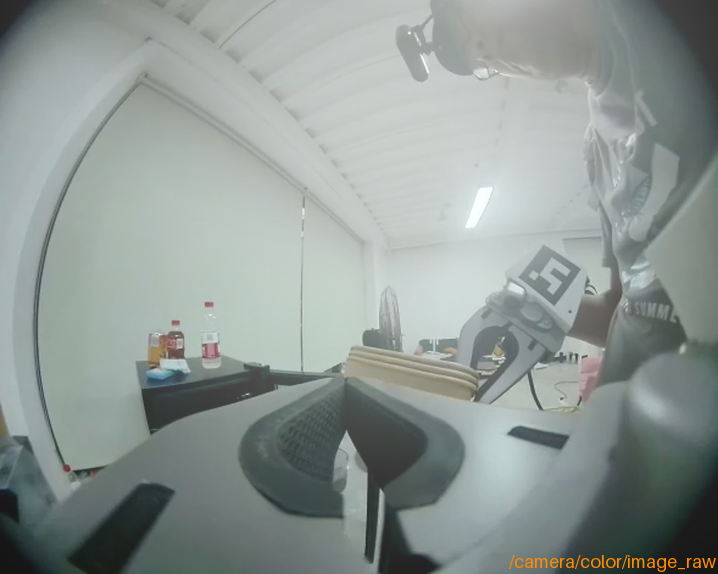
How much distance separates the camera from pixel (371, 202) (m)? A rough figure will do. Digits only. 2.8
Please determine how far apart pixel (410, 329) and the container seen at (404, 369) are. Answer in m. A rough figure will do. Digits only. 3.7
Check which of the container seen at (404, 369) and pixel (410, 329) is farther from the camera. pixel (410, 329)
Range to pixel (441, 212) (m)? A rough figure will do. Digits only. 2.5
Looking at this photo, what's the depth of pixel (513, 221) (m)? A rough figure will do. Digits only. 2.9
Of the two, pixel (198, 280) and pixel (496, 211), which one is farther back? pixel (496, 211)
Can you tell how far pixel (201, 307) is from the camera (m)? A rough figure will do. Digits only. 0.8
